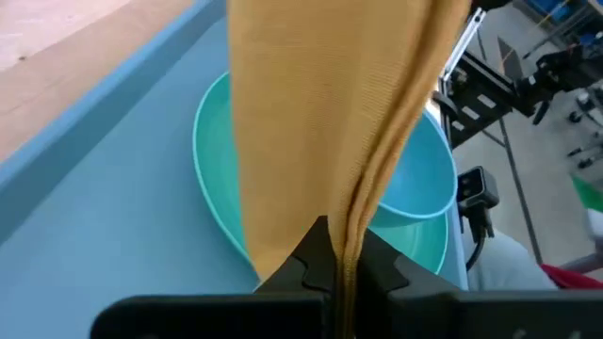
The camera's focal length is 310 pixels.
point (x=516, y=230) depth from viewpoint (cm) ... 209
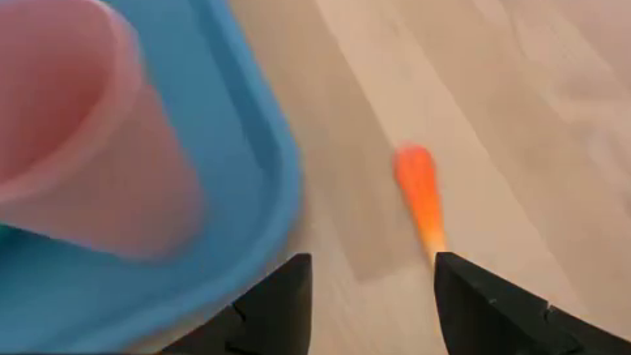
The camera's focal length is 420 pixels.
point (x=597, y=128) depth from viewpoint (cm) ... 23
